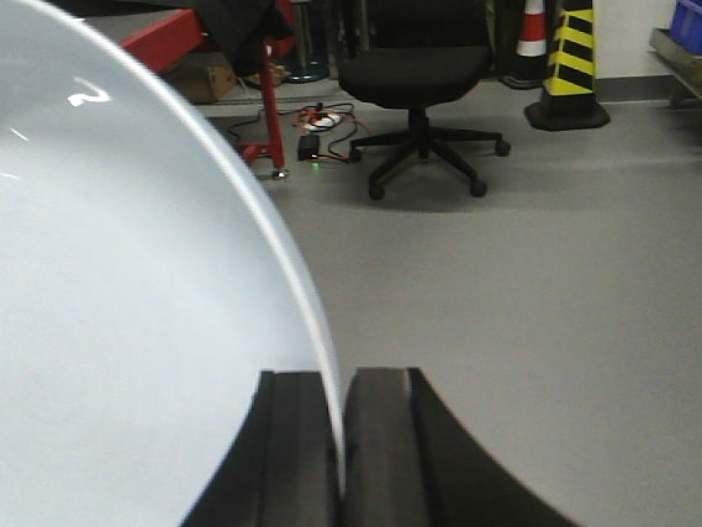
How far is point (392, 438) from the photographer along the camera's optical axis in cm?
9.4

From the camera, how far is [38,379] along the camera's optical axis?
147mm

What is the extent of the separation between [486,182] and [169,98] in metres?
2.277

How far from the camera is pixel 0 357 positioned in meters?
0.148

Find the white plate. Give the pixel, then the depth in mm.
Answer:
(103, 279), 141 mm

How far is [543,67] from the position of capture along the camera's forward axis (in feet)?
9.484

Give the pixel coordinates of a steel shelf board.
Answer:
(693,79)

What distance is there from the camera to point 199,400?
13.7 centimetres

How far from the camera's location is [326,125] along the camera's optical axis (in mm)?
2788

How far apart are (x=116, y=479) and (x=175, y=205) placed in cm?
6.6

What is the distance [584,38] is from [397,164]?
93.4 centimetres

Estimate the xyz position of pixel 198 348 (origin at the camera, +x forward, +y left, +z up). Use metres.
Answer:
(0.136, 0.034, -0.019)

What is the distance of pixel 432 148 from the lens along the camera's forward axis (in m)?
2.308

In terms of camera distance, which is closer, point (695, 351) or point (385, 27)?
point (695, 351)

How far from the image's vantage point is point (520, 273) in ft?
6.047

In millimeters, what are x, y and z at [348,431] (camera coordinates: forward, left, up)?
(97, 0, -26)

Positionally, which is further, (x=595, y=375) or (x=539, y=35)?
(x=539, y=35)

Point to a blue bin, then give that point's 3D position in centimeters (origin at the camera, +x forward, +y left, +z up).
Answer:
(696, 16), at (213.4, -119.7, 85.9)

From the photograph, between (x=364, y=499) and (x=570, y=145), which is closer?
(x=364, y=499)

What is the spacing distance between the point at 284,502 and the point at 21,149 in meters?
0.108
